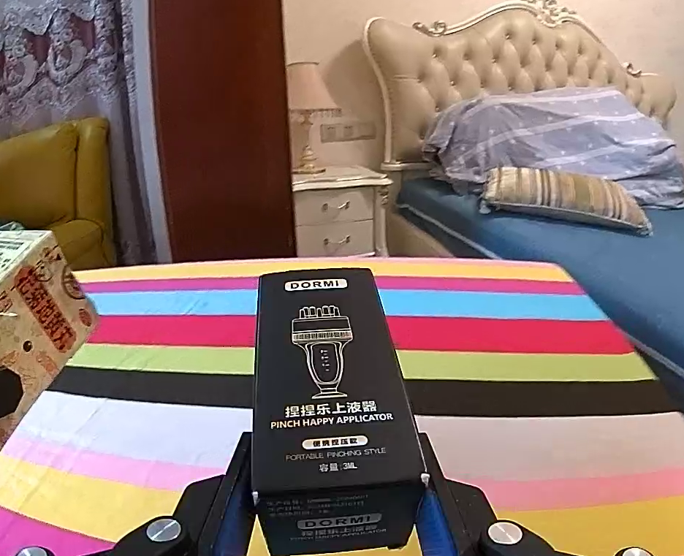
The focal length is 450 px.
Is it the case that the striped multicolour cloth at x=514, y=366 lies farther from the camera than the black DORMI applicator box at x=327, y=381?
yes
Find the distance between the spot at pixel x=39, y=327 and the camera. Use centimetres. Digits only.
14.0
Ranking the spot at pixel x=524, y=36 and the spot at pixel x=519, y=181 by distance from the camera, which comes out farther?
spot at pixel x=524, y=36
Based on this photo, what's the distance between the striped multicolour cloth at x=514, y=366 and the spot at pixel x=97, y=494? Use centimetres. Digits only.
32.4
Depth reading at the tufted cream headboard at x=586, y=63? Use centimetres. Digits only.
203.2
